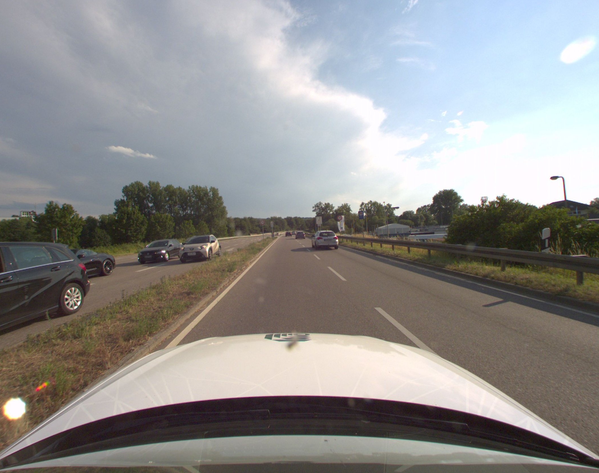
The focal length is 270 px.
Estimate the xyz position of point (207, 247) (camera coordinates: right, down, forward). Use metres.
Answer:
(-5.33, 0.64, 15.50)

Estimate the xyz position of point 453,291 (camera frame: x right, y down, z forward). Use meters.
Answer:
(3.60, 1.27, 6.77)

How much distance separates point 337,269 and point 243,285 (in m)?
4.21

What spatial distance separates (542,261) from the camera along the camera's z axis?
673 centimetres

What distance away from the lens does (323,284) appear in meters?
7.83

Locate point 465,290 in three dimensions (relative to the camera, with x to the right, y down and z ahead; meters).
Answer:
(3.92, 1.26, 6.85)

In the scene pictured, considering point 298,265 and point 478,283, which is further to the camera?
point 298,265

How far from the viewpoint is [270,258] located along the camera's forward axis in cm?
1584

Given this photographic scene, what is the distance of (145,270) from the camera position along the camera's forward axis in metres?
13.2

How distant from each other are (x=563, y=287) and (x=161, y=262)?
18.2 meters

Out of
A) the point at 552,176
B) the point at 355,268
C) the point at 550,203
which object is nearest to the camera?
the point at 355,268

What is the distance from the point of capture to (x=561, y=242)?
32.9 ft

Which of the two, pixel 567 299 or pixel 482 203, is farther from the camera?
pixel 482 203

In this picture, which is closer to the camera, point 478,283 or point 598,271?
point 598,271

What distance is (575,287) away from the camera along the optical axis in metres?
5.95

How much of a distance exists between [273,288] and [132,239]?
183 feet

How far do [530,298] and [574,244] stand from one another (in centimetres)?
630

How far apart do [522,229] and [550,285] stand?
5463 millimetres

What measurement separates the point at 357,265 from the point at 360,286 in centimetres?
436

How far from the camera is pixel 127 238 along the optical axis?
52.1 meters

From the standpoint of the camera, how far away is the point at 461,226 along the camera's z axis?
538 inches

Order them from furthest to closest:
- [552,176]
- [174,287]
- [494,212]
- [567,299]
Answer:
[552,176]
[494,212]
[174,287]
[567,299]

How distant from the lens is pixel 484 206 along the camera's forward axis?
13086 mm
